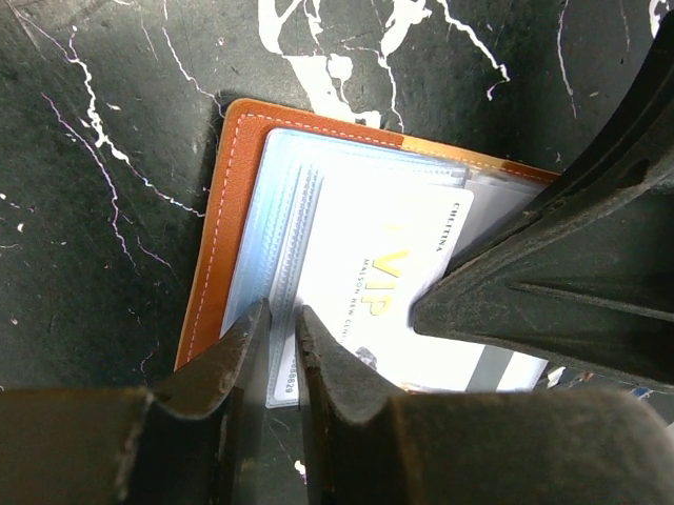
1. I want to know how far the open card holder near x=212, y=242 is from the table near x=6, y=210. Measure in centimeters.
5.6 cm
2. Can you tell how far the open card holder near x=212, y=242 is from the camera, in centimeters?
13.7 cm
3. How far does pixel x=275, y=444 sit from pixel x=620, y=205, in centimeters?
14.8 cm
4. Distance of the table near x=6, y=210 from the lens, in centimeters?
11.1 cm
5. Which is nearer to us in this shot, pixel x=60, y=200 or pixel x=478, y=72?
pixel x=60, y=200
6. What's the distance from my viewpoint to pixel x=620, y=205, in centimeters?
12.7 cm
